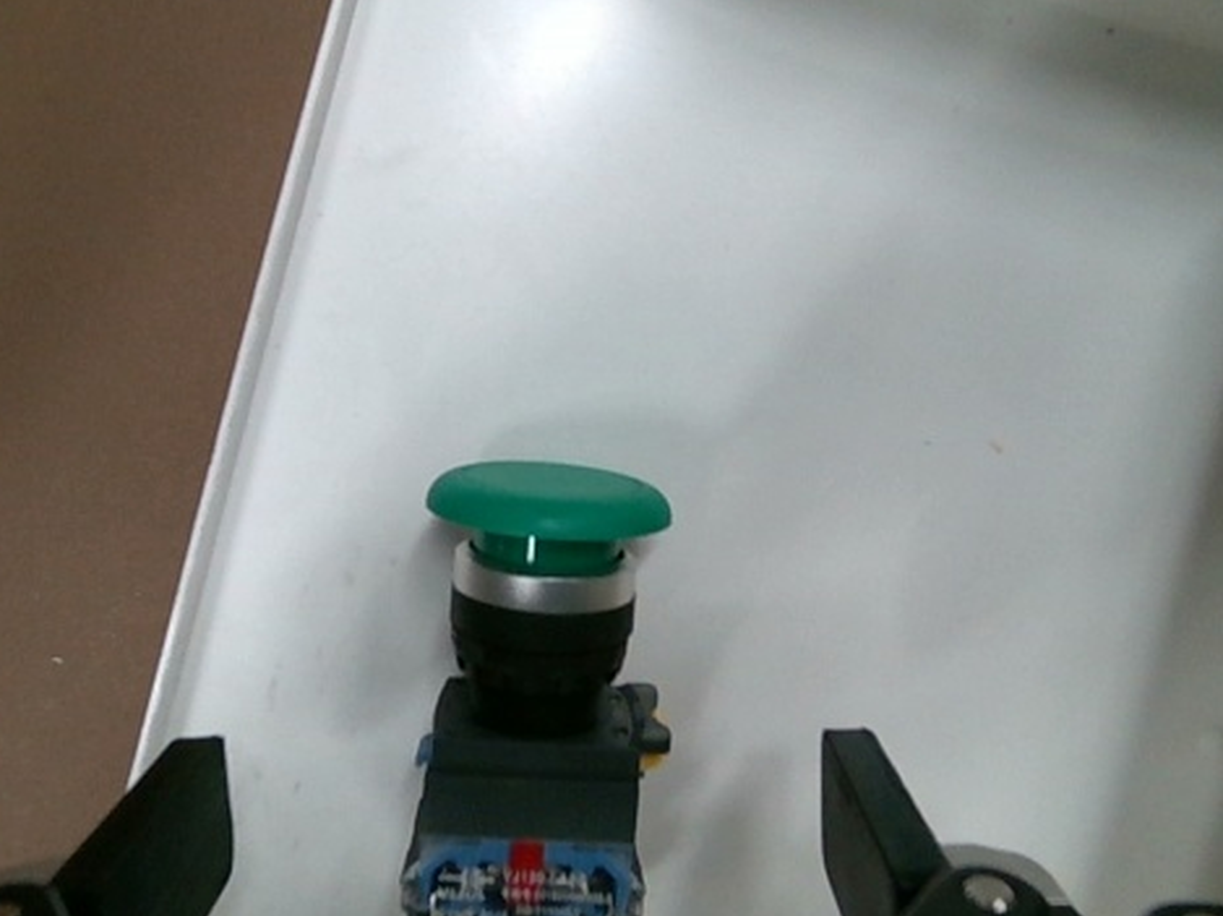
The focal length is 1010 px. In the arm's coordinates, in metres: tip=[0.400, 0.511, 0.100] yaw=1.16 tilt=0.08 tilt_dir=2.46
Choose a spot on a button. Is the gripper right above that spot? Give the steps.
Button: pixel (530, 711)
Where the gripper would land: (526, 755)
Error right in the picture: about 0.000 m
Error up in the picture: about 0.012 m
Picture right, in the arm's axes = (cos(yaw), sin(yaw)) = (cos(1.16), sin(1.16)) = (0.399, 0.917)
Picture up, in the arm's axes = (-sin(yaw), cos(yaw)) = (-0.917, 0.399)
Move = error right * picture right + error up * picture up = 0.000 * (0.399, 0.917) + 0.012 * (-0.917, 0.399) = (-0.011, 0.005) m
Target = tip + move = (0.400, 0.511) + (-0.011, 0.005) = (0.389, 0.516) m
Length of the move = sqrt((-0.011)^2 + 0.005^2) = 0.012 m
Lined up (within 0.02 m)? 0.012 < 0.02, so yes
